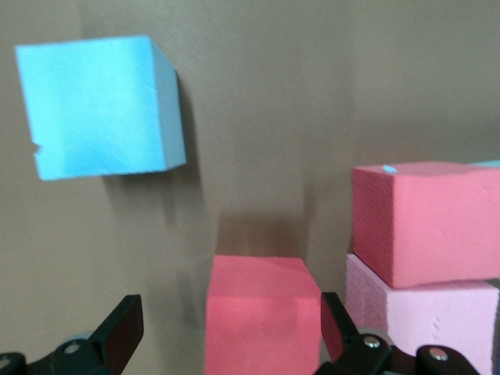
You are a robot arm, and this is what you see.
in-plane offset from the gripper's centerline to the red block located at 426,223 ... right 4 inches, then up 2 inches
